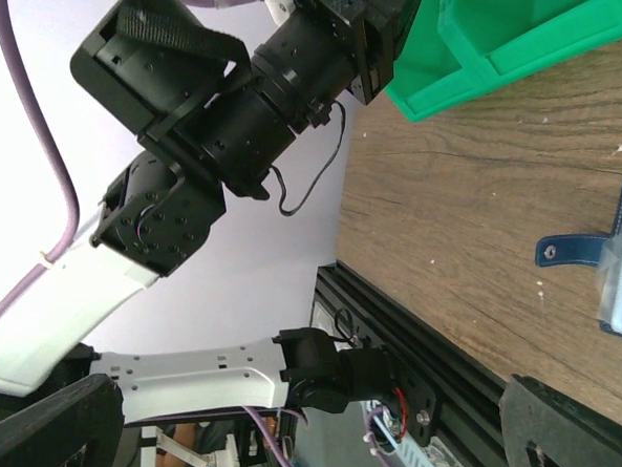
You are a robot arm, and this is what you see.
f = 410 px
What's the sideways correction so the jaws line up with the blue strap at (566, 249)? Answer in inches.
Something like 6.8 inches right.
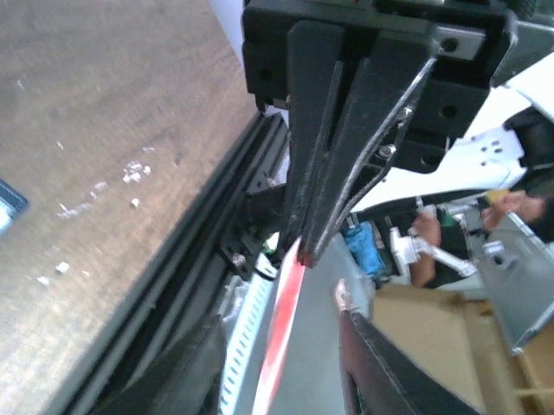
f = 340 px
What's the sideways correction so the jaws line up with the blue card holder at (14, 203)? Answer in inches.
Something like 6.8 inches left.
